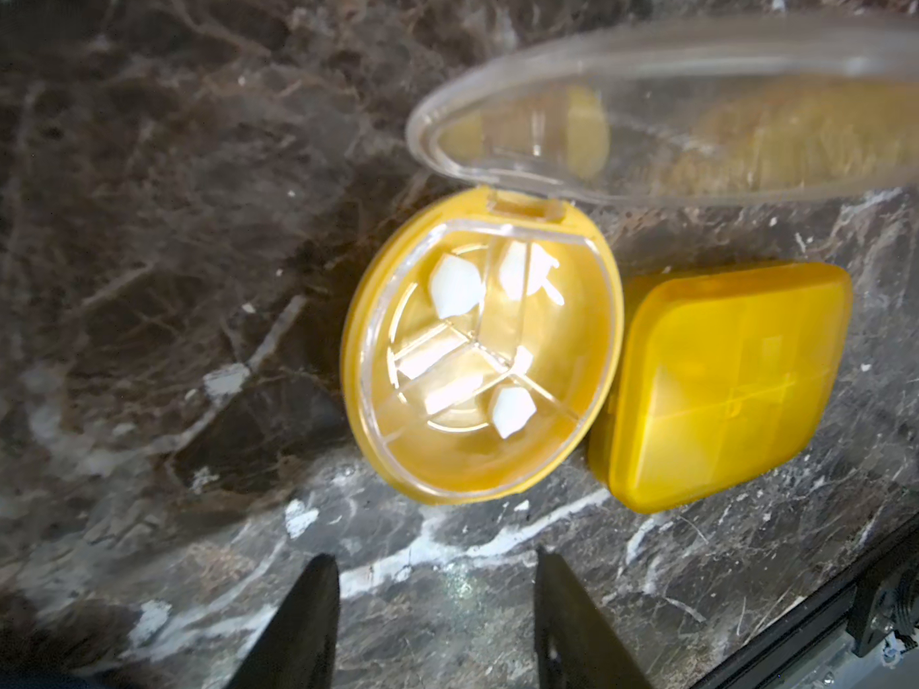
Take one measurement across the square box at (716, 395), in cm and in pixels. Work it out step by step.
Physical size ≈ 7.5 cm
Edges: (680, 505), (760, 268)
Size in pixels = √((760 - 680)² + (505 - 268)²) = 250 px
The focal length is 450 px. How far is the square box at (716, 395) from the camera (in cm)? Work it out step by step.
Distance from the camera = focal length · physical size / size in pixels = 450 · 7.5 / 250 = 13.5 cm
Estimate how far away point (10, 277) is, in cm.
7.8
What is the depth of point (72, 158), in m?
0.077
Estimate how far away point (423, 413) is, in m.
0.104
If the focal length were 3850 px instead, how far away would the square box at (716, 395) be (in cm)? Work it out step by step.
Distance from the camera = focal length · physical size / size in pixels = 3850 · 7.5 / 250 = 115.5 cm
